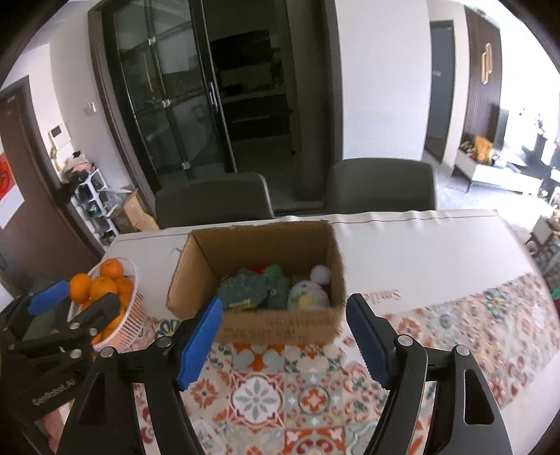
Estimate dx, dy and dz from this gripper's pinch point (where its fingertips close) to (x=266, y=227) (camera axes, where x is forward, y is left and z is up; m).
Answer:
(0.206, 0.027, 0.058)

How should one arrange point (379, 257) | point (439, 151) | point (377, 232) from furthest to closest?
point (439, 151) > point (377, 232) > point (379, 257)

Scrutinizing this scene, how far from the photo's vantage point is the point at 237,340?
327 millimetres

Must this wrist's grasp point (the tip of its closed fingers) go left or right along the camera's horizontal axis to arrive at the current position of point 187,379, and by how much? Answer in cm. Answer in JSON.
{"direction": "left", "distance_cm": 3.9}

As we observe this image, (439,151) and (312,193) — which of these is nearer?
(312,193)

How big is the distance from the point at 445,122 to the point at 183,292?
3.263 m

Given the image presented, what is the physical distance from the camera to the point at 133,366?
0.206ft

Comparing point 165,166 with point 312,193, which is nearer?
point 165,166

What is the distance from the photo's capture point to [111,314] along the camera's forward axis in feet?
0.340

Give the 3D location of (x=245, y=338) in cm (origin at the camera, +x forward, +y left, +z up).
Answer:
(31.1, 5.9, -15.2)

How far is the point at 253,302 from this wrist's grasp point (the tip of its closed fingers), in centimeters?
18.6

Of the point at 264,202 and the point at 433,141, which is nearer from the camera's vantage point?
the point at 264,202

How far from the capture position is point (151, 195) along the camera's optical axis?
1537 mm

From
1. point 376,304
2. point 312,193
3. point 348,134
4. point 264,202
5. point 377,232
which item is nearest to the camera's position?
point 376,304

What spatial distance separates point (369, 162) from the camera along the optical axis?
562 millimetres

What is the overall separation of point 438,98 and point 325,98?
2.233 m

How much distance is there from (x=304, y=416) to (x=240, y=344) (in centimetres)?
17.0

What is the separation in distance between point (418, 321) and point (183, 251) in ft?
1.429

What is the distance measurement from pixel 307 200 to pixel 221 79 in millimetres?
2473

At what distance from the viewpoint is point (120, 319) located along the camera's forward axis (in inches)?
12.18

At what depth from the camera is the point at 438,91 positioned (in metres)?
1.837

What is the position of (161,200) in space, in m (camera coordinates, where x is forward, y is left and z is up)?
(0.582, 0.374, 0.125)

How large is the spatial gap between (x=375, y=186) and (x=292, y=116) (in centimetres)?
104.9

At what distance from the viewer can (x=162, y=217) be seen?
1.981 ft

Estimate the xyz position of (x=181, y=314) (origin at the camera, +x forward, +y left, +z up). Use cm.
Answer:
(26.1, 14.0, -10.1)

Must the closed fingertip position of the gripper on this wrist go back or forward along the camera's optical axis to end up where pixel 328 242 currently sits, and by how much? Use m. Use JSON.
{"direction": "forward", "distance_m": 0.204}

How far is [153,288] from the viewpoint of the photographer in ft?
1.495
